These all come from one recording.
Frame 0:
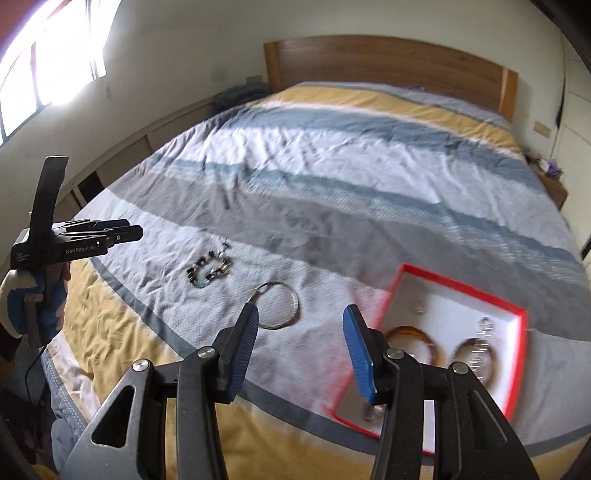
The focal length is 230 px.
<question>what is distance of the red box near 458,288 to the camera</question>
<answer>about 245 millimeters</answer>
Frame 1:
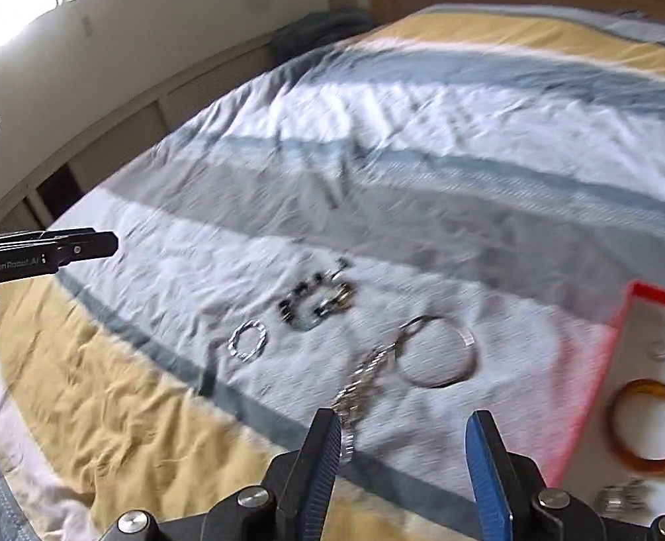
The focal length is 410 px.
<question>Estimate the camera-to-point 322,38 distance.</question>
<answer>about 1694 millimeters</answer>
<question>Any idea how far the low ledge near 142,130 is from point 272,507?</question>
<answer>about 1740 millimeters</answer>
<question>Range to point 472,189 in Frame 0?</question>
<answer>about 459 millimeters</answer>
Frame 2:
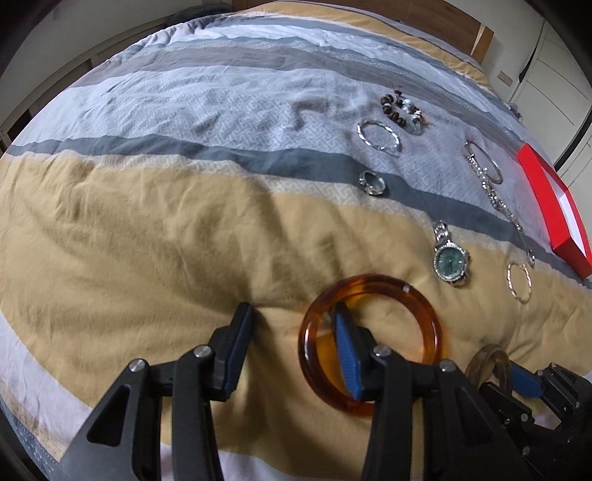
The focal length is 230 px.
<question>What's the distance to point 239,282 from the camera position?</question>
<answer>about 104 millimeters</answer>
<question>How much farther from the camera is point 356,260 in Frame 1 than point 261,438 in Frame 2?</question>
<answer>354 millimeters</answer>
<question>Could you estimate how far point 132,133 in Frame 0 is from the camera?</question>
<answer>about 1072 millimeters</answer>
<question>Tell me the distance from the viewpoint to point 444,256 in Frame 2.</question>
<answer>about 120 millimeters</answer>
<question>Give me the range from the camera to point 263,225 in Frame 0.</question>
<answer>about 408 millimeters</answer>
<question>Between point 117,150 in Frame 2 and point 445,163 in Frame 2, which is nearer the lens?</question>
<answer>point 117,150 in Frame 2</answer>
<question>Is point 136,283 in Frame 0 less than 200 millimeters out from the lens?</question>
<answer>no</answer>
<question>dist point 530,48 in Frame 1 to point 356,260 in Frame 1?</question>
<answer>about 1021 millimeters</answer>
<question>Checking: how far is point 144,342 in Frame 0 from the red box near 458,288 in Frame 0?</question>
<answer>about 453 millimeters</answer>
